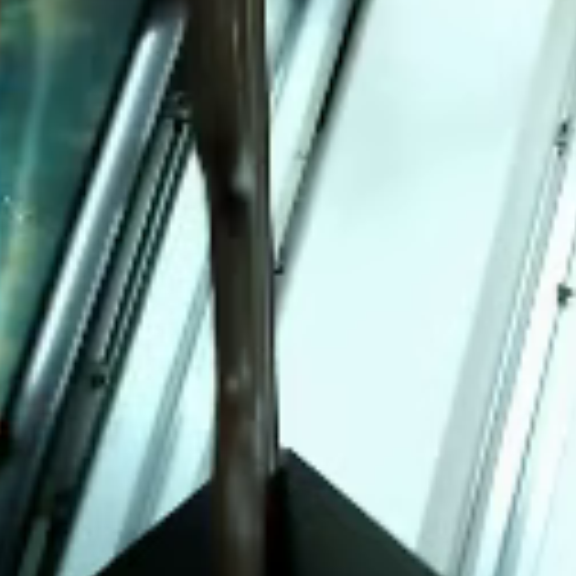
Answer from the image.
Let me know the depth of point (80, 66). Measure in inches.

13.9 in

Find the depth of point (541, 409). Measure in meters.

0.347 m

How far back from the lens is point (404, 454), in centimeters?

34.3 cm

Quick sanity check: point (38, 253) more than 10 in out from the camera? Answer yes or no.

Yes

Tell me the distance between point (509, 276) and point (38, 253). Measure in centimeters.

15.2 cm

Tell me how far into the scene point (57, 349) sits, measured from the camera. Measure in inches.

13.1 in

